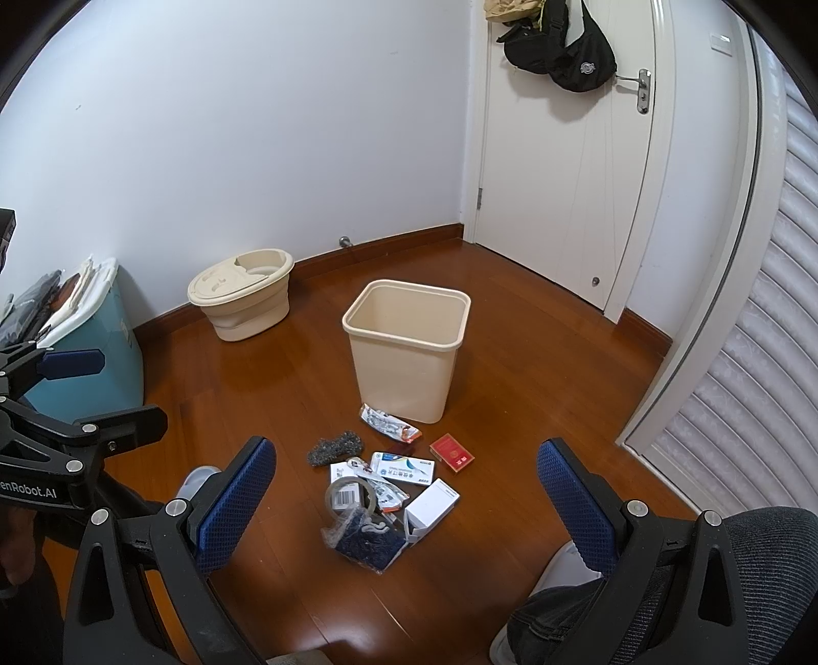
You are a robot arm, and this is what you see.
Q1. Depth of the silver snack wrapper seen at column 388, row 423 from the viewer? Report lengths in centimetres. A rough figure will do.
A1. Approximately 70 cm.

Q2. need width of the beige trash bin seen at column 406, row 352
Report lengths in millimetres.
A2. Approximately 218 mm.

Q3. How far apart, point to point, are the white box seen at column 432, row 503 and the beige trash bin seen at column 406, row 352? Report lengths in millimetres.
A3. Approximately 285 mm.

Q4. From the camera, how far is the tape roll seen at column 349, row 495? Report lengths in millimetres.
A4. Approximately 532 mm.

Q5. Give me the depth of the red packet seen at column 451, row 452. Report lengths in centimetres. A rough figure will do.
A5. Approximately 66 cm.

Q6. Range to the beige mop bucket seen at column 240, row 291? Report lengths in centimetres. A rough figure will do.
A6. Approximately 82 cm.

